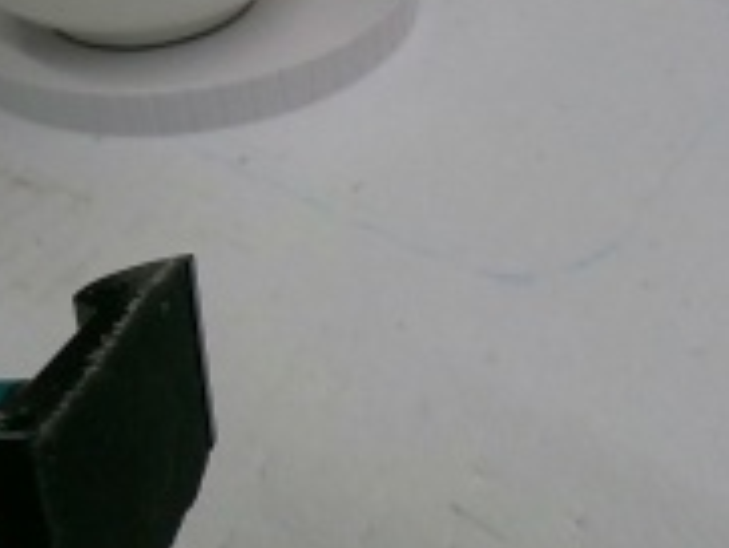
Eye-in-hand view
hey which is further back, point (662,78) or point (159,433) Answer: Point (662,78).
Let me know the depth of point (219,118). Answer: 11.2 inches.
Work out which of point (428,255) and point (203,457) is closer to the camera. Answer: Point (203,457).
please estimate depth for point (388,74) Answer: 11.9 inches.
